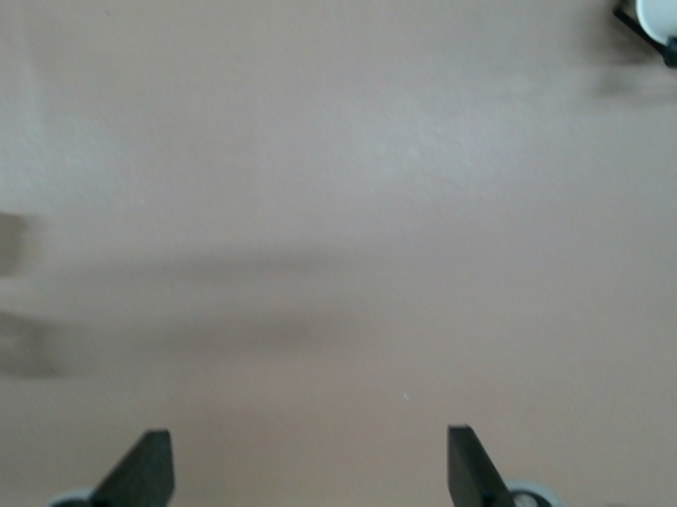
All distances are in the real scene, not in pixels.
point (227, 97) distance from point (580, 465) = 68.9 cm.
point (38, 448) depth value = 67.0 cm.
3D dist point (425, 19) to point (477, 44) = 6.9 cm.
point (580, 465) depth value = 64.2 cm.
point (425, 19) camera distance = 56.5 cm.
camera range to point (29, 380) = 65.5 cm.
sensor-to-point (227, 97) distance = 58.8 cm.
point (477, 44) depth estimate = 56.7 cm.
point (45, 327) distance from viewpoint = 64.3 cm.
